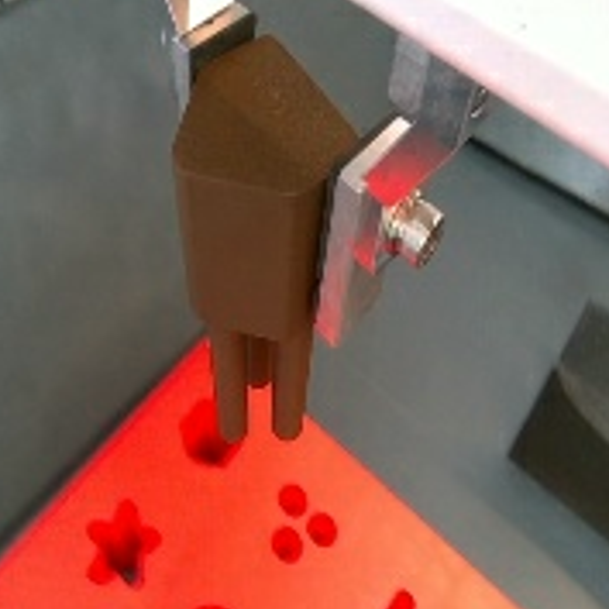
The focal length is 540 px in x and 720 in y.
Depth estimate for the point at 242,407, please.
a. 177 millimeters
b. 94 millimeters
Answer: a.
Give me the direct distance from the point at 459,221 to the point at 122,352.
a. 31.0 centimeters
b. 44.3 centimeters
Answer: a.
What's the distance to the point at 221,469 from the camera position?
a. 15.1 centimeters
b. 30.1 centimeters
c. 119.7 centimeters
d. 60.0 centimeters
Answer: b.
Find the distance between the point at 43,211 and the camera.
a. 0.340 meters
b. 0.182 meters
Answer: a.
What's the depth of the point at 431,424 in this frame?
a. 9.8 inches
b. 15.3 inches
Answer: b.
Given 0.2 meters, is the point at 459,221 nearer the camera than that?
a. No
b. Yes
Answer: a.
